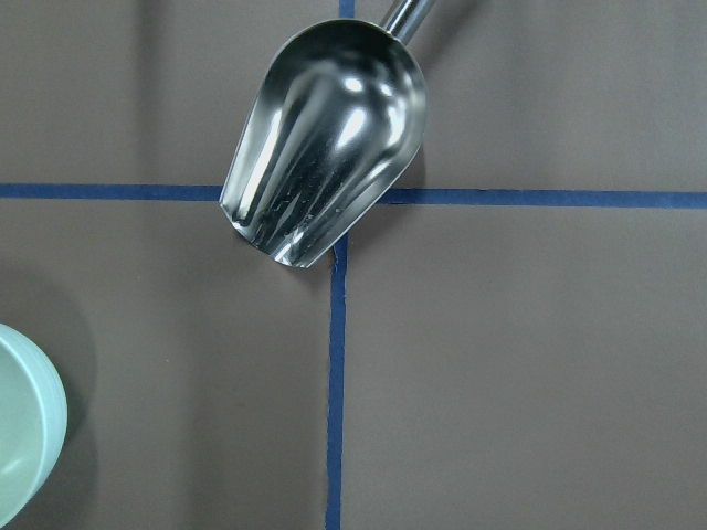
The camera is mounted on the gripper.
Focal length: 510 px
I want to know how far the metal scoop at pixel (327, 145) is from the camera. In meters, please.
0.30 m
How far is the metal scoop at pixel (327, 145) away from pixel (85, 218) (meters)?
0.17 m
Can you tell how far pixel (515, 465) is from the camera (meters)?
0.32 m
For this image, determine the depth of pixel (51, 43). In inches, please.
13 in
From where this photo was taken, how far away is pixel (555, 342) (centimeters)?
32 cm
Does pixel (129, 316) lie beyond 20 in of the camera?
no
